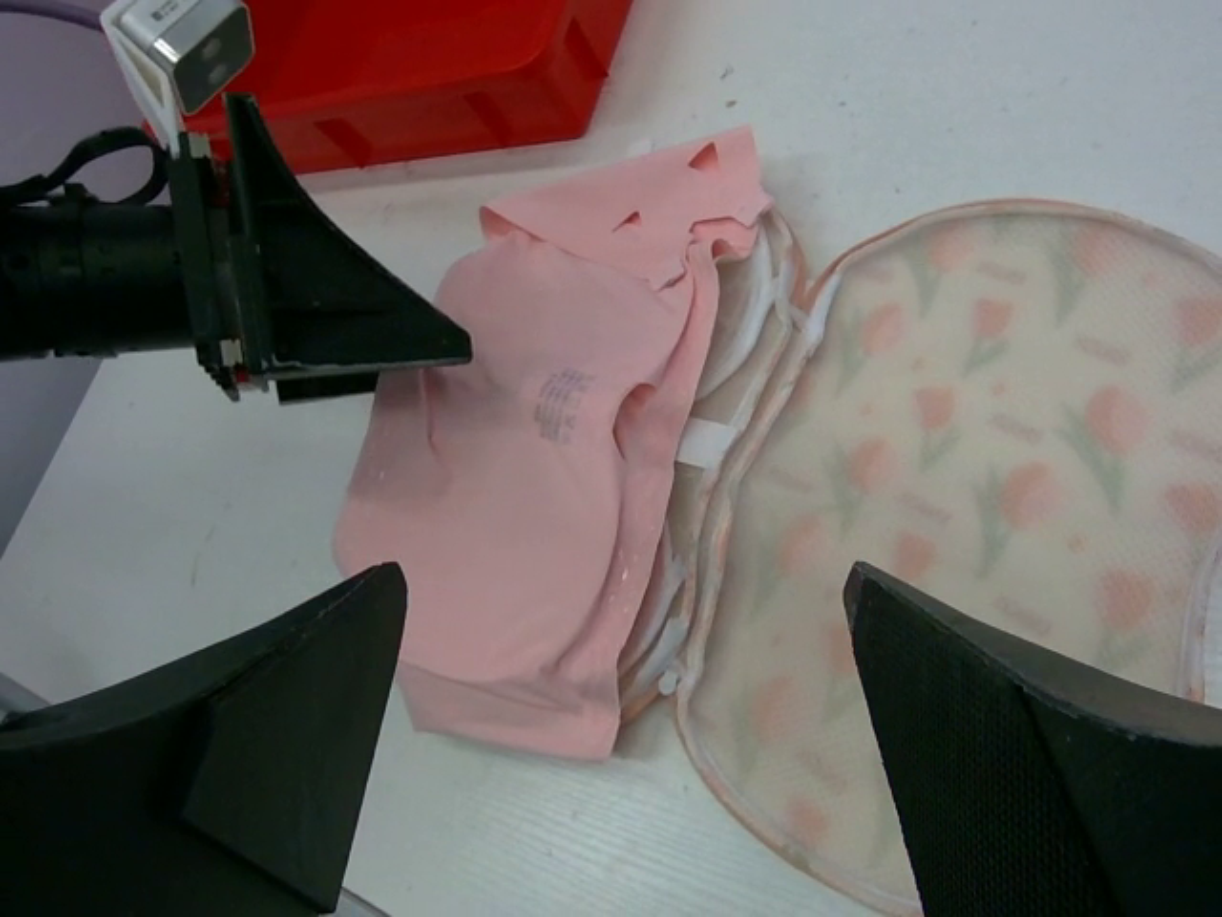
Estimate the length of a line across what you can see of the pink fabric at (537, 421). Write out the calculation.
True span ≈ 30.2 cm
Opposite edges: (447, 732), (610, 169)
Span in pixels = sqrt((610 - 447)^2 + (732 - 169)^2) = 586 px
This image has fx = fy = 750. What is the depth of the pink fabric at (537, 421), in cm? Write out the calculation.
Distance = focal length * true span / span in pixels = 750 * 30.2 / 586 = 38.7 cm
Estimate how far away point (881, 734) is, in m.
0.130
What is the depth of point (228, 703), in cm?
8.4
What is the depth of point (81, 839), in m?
0.062
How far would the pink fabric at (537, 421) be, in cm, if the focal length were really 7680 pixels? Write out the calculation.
Distance = focal length * true span / span in pixels = 7680 * 30.2 / 586 = 395.8 cm
